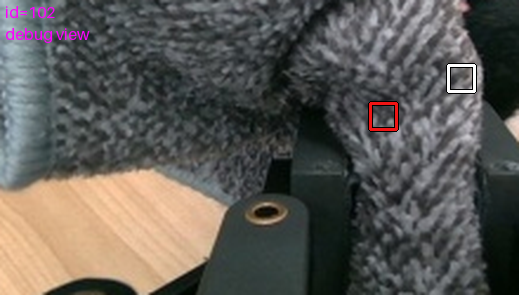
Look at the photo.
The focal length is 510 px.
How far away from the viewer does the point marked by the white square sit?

Roughly 7.7 centimetres.

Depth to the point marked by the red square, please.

Roughly 7.8 centimetres.

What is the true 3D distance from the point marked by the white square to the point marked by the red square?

Roughly 1.4 centimetres.

